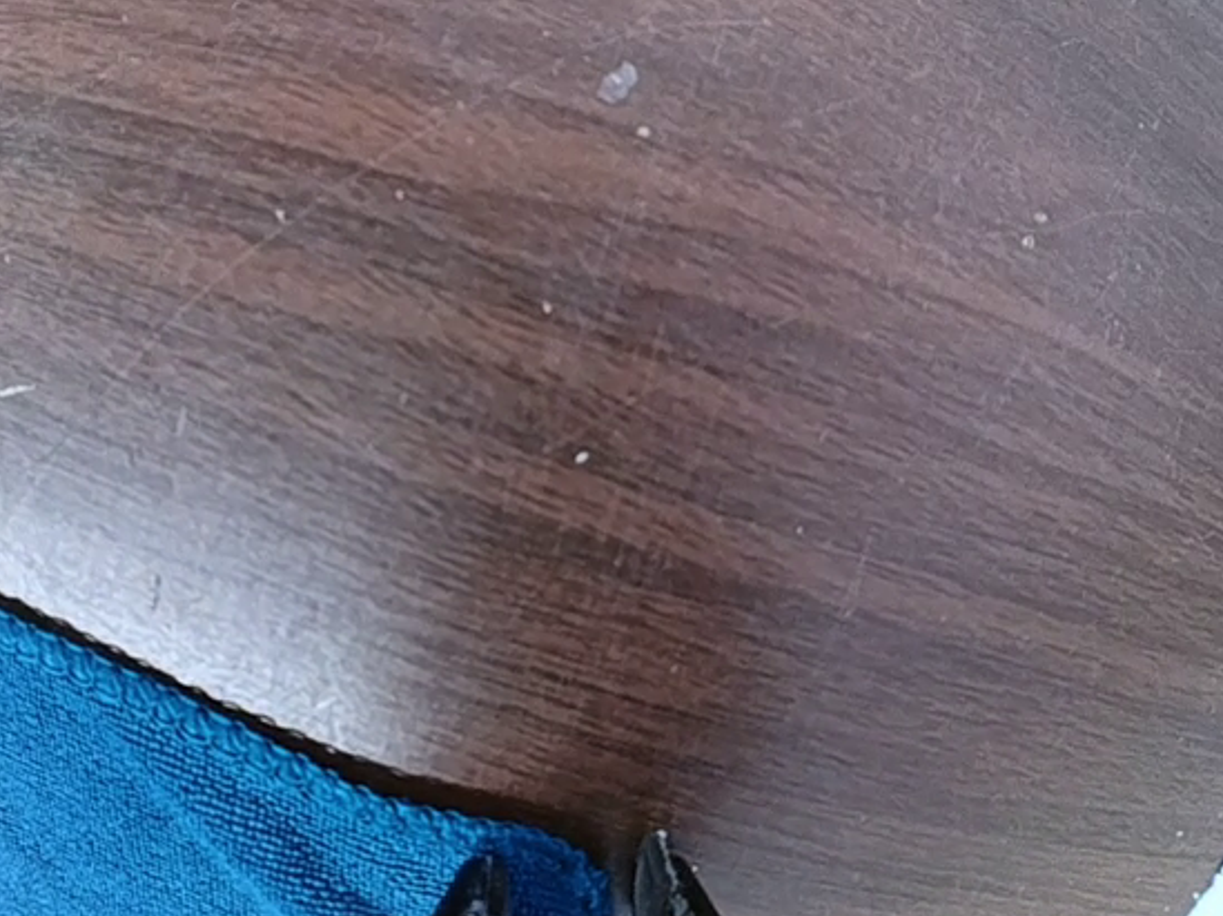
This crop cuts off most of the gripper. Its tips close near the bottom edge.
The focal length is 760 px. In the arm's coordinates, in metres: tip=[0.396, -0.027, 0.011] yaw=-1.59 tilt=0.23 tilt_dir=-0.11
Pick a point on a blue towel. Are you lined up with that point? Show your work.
Blue towel: at (74, 848)
Spot straight below the gripper: (575, 890)
Offset right in the image ≈ -0.079 m
Offset up in the image ≈ -0.001 m
Image right, in the arm's axes = (cos(yaw), sin(yaw)) = (cos(-1.59), sin(-1.59)) = (-0.019, -1.000)
Image up, in the arm's axes = (-sin(yaw), cos(yaw)) = (1.000, -0.019)
Move = offset right × image right + offset up × image up = -0.079 × (-0.019, -1.000) + (-0.001) × (1.000, -0.019) = (0.001, 0.079) m
Target = tip + move = (0.396, -0.027) + (0.001, 0.079) = (0.397, 0.052) m
Length of the move = √(0.001² + 0.079²) = 0.079 m
Lined up (within 0.02 m)? 0.079 ≥ 0.02, so no
